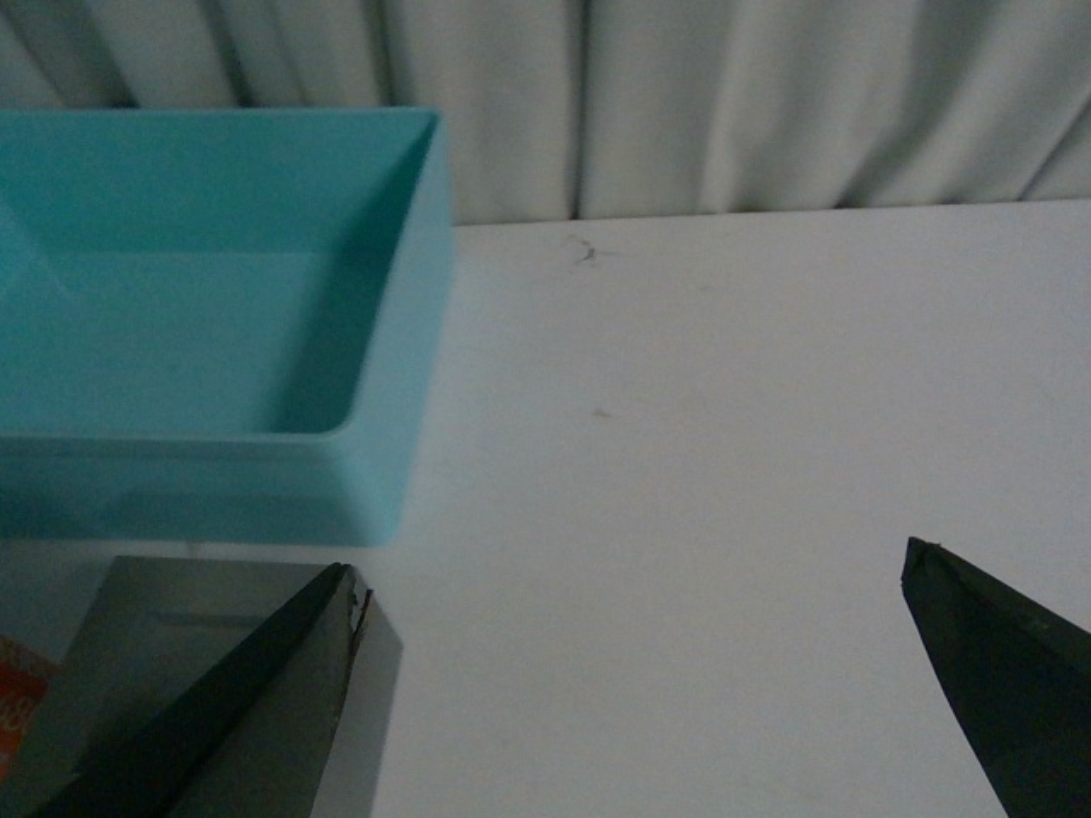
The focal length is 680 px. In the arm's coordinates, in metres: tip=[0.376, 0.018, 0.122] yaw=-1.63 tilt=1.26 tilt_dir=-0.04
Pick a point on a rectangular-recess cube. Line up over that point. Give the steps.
Rectangular-recess cube: pixel (164, 665)
Where the gripper would land: below the image
Gap right in the image ≈ -0.137 m
Gap up in the image ≈ 0.035 m
Image right, in the arm's axes = (cos(yaw), sin(yaw)) = (cos(-1.63), sin(-1.63)) = (-0.059, -0.998)
Image up, in the arm's axes = (-sin(yaw), cos(yaw)) = (0.998, -0.059)
Move = gap right × image right + gap up × image up = -0.137 × (-0.059, -0.998) + 0.035 × (0.998, -0.059) = (0.043, 0.135) m
New position = tip + move = (0.376, 0.018) + (0.043, 0.135) = (0.419, 0.153) m
Distance to move = √(0.043² + 0.135²) = 0.142 m
Lined up already (within 0.02 m)? 0.142 ≥ 0.02, so no
